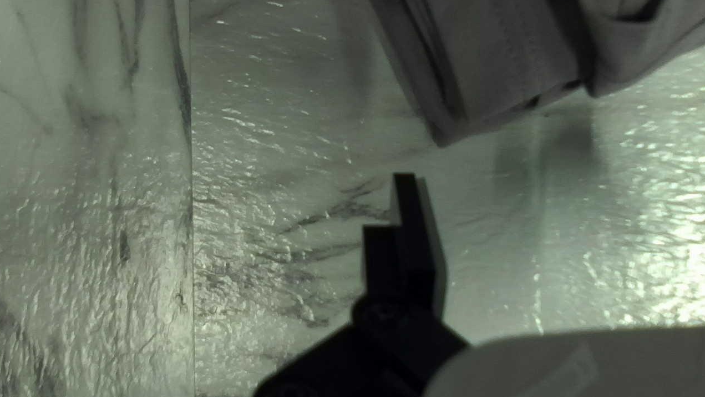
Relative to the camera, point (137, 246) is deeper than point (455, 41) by 4.7 cm.
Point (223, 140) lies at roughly 22.9 cm from the camera.
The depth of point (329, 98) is 22.3 cm.
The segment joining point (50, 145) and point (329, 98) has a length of 11.5 cm.
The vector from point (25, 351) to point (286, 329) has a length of 11.3 cm.
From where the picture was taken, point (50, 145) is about 23.8 cm away.
